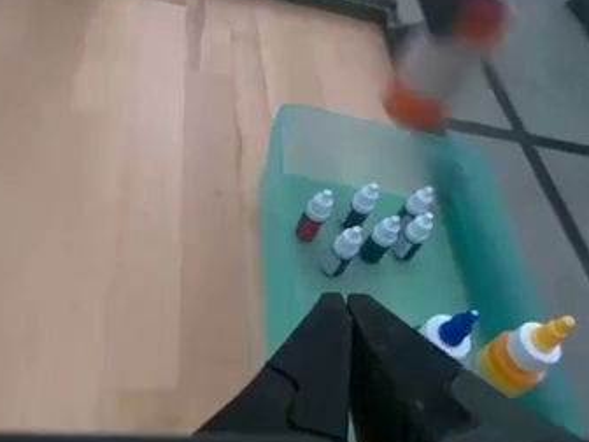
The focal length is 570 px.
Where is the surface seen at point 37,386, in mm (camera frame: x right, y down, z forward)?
(-146, 94, 316)

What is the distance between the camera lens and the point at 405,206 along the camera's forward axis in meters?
0.478

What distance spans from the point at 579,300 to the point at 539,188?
1.743 ft

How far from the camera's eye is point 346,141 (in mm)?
480

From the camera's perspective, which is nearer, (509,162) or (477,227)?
(477,227)

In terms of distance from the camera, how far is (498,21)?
0.256 metres

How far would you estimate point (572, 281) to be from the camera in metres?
1.946

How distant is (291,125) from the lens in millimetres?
454

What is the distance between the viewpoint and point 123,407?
1.063 feet

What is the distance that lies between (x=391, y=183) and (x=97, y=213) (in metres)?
0.258

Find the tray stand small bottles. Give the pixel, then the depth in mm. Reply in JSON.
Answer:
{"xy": [379, 241], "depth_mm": 441}

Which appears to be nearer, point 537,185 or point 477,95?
point 537,185

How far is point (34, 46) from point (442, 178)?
381 millimetres

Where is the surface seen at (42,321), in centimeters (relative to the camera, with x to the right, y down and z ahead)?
(-15.4, 6.2, 34.2)

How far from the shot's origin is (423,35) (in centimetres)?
27.6

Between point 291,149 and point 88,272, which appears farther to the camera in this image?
point 291,149

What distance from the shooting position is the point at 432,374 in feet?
0.239

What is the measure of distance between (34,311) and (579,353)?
5.796ft
